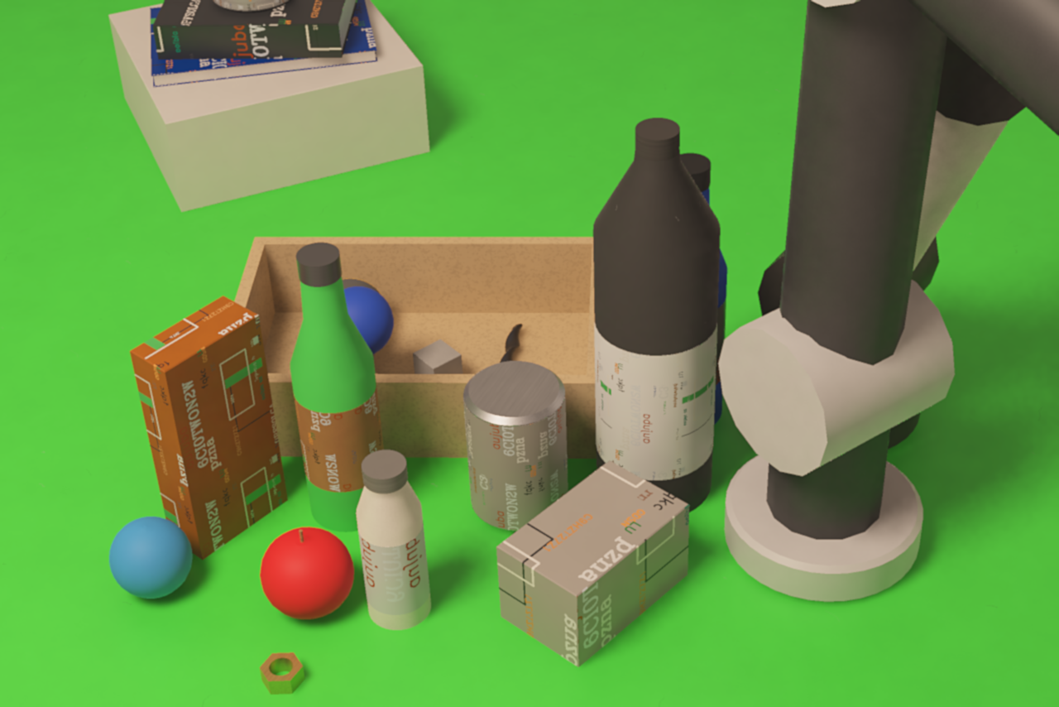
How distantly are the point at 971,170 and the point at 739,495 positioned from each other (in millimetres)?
285

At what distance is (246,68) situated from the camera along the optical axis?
5.577 feet

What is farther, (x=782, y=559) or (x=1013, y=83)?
(x=782, y=559)

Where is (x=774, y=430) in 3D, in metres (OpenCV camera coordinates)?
(0.166, 0.052, 1.198)

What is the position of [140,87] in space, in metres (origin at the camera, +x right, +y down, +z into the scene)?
(-0.381, -0.261, 1.738)

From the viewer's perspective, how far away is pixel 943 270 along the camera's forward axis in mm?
1575

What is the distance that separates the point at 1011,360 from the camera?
57.82 inches

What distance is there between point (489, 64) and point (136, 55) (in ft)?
1.251

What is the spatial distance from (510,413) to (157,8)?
2.487ft

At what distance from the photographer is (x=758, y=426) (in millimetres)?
1214

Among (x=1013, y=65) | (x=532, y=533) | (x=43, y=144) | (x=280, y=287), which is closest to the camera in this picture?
(x=1013, y=65)

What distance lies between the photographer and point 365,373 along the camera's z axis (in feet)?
4.128

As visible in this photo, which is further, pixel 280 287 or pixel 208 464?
pixel 280 287

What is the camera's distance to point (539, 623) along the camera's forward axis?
48.11 inches

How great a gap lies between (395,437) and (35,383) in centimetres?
33.1

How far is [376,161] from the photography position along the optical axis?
1.751 metres

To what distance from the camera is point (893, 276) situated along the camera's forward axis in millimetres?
1124
